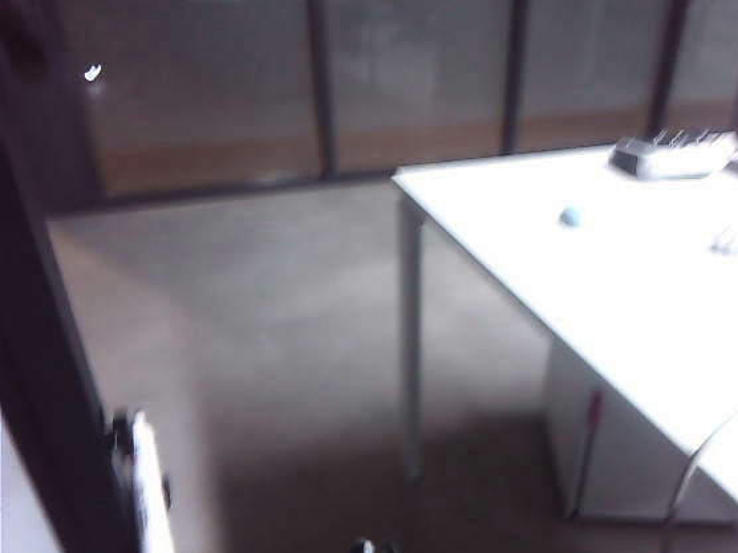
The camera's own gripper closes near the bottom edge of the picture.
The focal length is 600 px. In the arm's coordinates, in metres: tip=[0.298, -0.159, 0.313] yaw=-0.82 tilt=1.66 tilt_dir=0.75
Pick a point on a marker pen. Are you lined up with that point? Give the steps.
Marker pen: at (149, 511)
Spot straight below the gripper: below the picture
Gap right in the picture: about -0.141 m
Gap up in the picture: about 0.166 m
Picture right, in the arm's axes = (cos(yaw), sin(yaw)) = (cos(-0.82), sin(-0.82)) = (0.682, -0.731)
Picture up, in the arm's axes = (-sin(yaw), cos(yaw)) = (0.731, 0.682)
Move = gap right * picture right + gap up * picture up = -0.141 * (0.682, -0.731) + 0.166 * (0.731, 0.682) = (0.025, 0.216) m
Target = tip + move = (0.298, -0.159) + (0.025, 0.216) = (0.323, 0.057) m
Distance to move = sqrt(0.025^2 + 0.216^2) = 0.217 m
Lined up (within 0.02 m)? 0.217 >= 0.02, so no
